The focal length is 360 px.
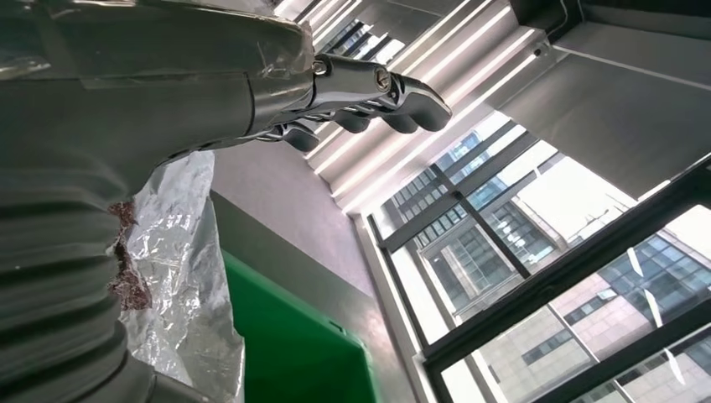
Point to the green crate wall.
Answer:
(286, 344)

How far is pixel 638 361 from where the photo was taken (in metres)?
2.066

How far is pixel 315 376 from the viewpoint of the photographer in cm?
37.7

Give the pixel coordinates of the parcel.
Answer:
(180,278)

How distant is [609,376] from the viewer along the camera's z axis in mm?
2115

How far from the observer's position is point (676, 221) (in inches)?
92.11
